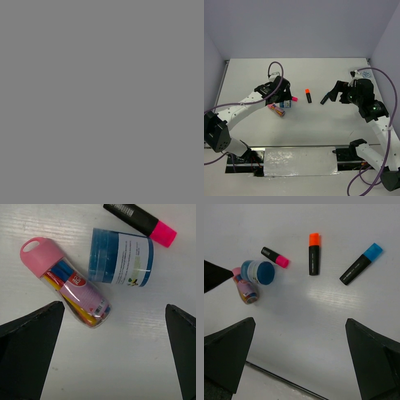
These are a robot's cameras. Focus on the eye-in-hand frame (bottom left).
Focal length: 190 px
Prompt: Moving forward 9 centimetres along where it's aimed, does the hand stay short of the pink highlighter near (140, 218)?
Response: yes

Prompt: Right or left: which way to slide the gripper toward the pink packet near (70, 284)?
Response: Left!

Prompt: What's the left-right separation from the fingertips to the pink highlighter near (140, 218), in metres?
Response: Probably 0.030 metres to the right.

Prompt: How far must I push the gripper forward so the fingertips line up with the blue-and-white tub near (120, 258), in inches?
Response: 2.8 inches ahead.

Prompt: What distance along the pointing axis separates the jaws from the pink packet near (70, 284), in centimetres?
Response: 6.4 centimetres or so.

